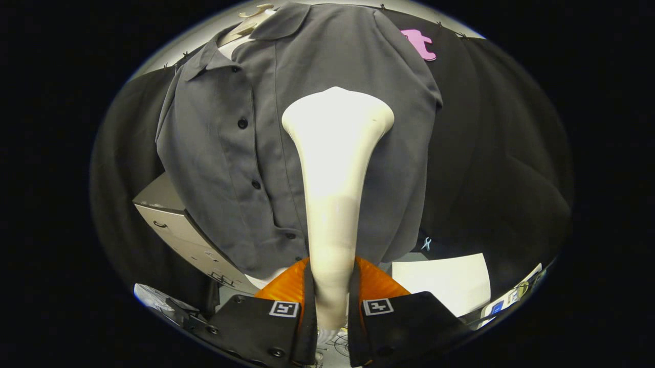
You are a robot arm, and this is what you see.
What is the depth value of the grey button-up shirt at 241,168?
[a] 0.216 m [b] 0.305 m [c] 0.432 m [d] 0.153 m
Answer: [a]
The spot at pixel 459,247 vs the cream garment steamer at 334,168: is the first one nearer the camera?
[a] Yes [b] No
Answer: [b]
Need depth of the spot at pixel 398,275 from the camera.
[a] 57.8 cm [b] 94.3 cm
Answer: [a]
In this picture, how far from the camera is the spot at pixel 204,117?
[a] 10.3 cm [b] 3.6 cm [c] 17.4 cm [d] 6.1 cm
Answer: [c]
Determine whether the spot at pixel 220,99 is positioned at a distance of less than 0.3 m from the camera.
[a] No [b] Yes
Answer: [b]
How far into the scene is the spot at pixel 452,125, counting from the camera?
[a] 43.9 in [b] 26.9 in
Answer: [b]
